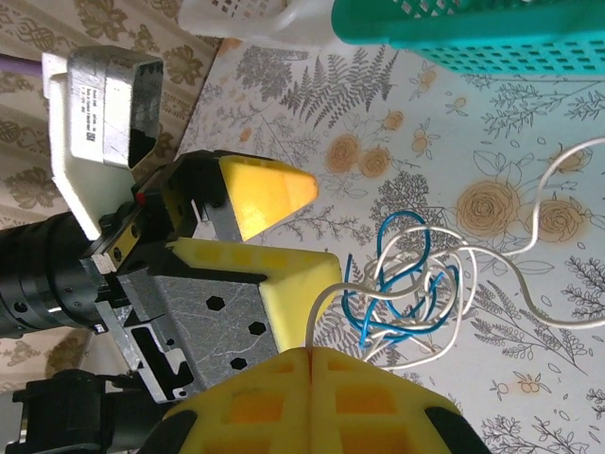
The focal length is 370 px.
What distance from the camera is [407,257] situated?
280mm

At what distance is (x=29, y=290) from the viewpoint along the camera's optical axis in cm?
16.8

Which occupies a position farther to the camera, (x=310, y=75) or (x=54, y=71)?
(x=310, y=75)

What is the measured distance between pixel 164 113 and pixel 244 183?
50.5cm

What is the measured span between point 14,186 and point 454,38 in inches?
24.90

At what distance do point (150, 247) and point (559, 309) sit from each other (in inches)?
8.58

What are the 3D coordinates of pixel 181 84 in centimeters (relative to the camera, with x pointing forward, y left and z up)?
(65.4, 22.0, 25.3)

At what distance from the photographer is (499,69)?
0.809 ft

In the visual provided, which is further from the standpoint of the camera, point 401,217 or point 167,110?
point 167,110

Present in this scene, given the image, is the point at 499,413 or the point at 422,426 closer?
the point at 422,426

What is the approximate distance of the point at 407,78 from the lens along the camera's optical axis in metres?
0.32

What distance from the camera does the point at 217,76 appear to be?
578mm

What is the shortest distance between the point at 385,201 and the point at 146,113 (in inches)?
8.12

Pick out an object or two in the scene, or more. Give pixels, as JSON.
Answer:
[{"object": "knot", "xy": [406, 283]}]

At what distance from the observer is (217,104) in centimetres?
55.4

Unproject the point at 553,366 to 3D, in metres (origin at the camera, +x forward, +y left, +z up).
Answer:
(0.203, -0.138, -0.078)

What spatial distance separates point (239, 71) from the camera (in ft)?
1.75

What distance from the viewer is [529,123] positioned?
24.4cm
